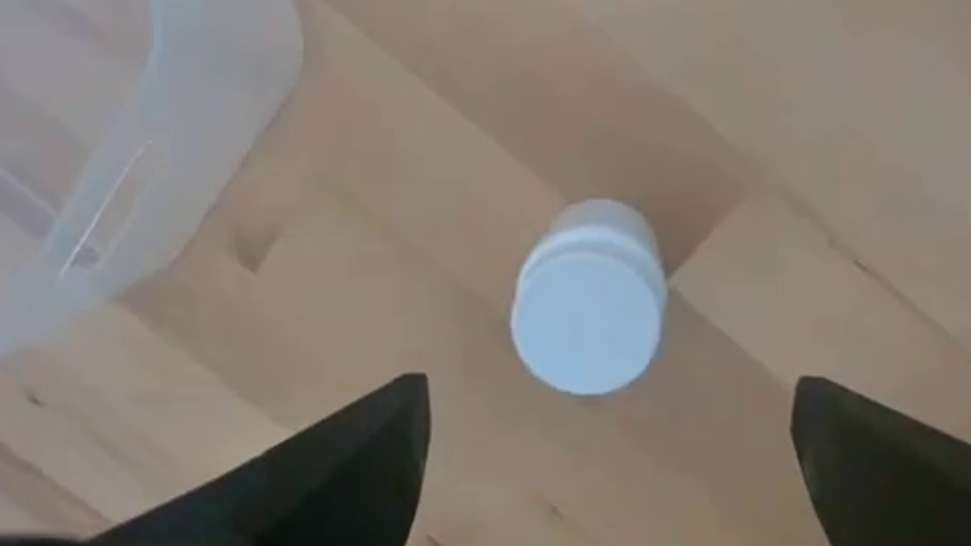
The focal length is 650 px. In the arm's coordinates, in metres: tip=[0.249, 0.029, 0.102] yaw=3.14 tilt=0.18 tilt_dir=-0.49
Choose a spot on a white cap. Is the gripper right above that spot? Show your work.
White cap: at (590, 305)
Spot straight below the gripper: (626, 309)
Error right in the picture ≈ -0.008 m
Error up in the picture ≈ 0.001 m
Picture right, in the arm's axes = (cos(yaw), sin(yaw)) = (cos(3.14), sin(3.14)) = (-1.000, 0.002)
Picture up, in the arm's axes = (-sin(yaw), cos(yaw)) = (-0.002, -1.000)
Move = error right · picture right + error up · picture up = -0.008 · (-1.000, 0.002) + 0.001 · (-0.002, -1.000) = (0.008, -0.001) m
Goal = tip + move = (0.249, 0.029) + (0.008, -0.001) = (0.257, 0.028) m
Distance to move = √(0.008² + (-0.001)²) = 0.008 m
Lined up (within 0.02 m)? 0.008 < 0.02, so yes
